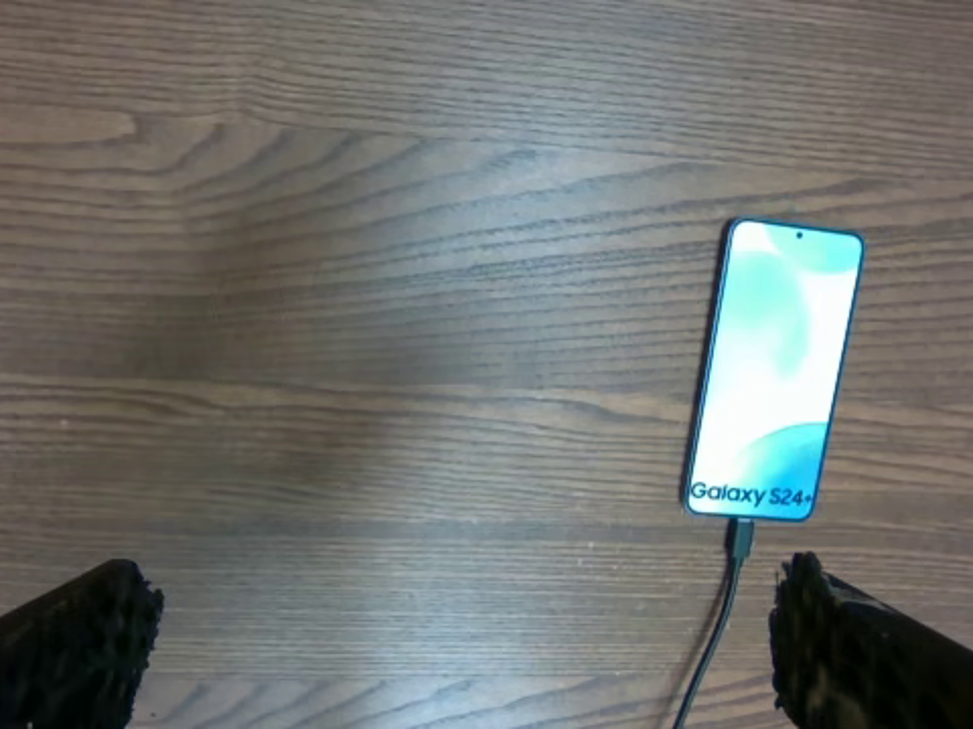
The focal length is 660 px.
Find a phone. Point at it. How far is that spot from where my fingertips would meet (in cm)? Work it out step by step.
Where the fingertips would meet: pixel (465, 598), depth ≈ 9.5 cm
Phone: pixel (791, 264), depth ≈ 33.7 cm
Forward = object depth - fingertip depth = 33.7 - 9.5 = 24.2 cm
Right of the fingertips ≈ 16.5 cm
Down from the fingertips ≈ -8.6 cm
Straight-line distance = √(forward² + right² + down²) = √(24.2² + 16.5² + (-8.6)²) = 30.5 cm
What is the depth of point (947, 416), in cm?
37.2
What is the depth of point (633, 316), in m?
0.34
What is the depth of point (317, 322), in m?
0.32
